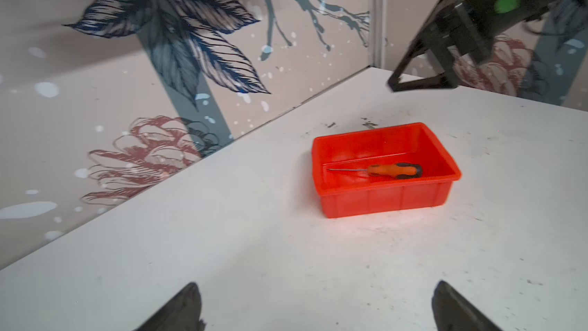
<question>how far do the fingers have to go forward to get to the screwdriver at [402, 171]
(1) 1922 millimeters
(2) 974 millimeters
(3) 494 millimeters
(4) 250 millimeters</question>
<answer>4</answer>
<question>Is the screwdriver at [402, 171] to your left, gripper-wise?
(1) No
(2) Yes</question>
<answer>1</answer>
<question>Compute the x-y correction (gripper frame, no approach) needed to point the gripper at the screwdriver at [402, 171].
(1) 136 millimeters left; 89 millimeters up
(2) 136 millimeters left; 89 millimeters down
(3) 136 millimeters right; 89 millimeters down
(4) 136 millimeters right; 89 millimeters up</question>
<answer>3</answer>
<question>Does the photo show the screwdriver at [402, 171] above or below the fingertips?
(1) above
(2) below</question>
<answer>1</answer>
